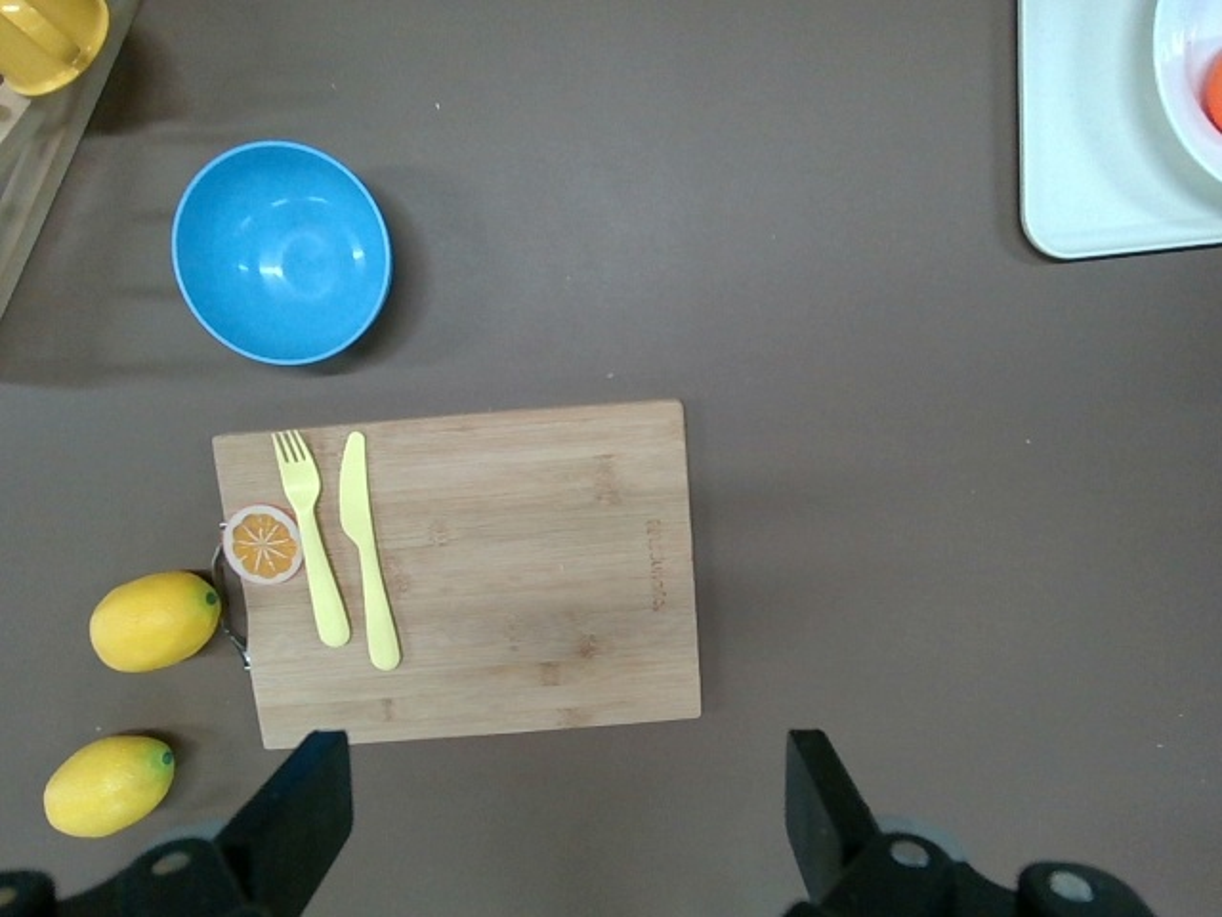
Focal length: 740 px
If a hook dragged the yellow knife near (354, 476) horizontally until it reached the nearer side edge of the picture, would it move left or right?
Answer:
Left.
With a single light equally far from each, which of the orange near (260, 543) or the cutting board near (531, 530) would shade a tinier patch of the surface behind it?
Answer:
The orange.
